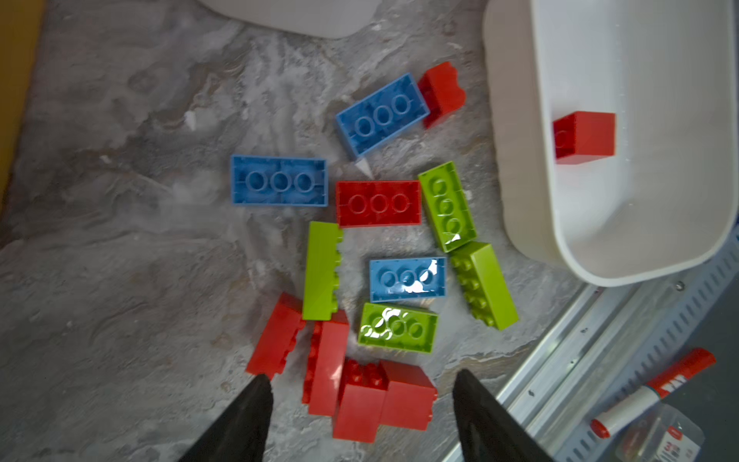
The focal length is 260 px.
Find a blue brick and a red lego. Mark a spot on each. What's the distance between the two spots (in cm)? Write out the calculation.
Blue brick: pixel (393, 108), depth ≈ 19.1 cm
Red lego: pixel (370, 203), depth ≈ 19.3 cm
Gap in the image plane ≈ 6.7 cm
Depth gap = 19.3 − 19.1 = 0.2 cm
Total distance = √(gap in the image plane² + depth gap²) = √(6.7² + 0.2²) = 6.7 cm
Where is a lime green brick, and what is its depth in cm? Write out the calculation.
Location: (445, 199)
Opposite edges: (434, 168), (460, 246)
Span in pixels = √((460 − 434)² + (246 − 168)²) = 82 px
True span ≈ 6.5 cm
Distance from the camera = focal length × true span ÷ span in pixels = 260 × 6.5 ÷ 82 = 20.6 cm
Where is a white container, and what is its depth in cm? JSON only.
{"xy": [624, 218], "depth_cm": 24.6}
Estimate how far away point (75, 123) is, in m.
0.177
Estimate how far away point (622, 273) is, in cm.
18.6
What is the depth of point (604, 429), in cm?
24.6
